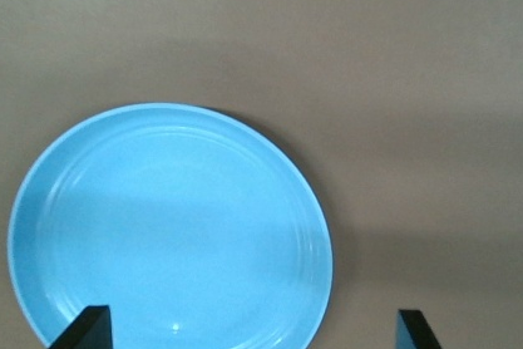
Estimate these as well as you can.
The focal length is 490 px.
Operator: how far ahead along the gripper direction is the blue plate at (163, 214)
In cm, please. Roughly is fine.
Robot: 14 centimetres.
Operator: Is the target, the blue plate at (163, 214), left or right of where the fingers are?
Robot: Left.
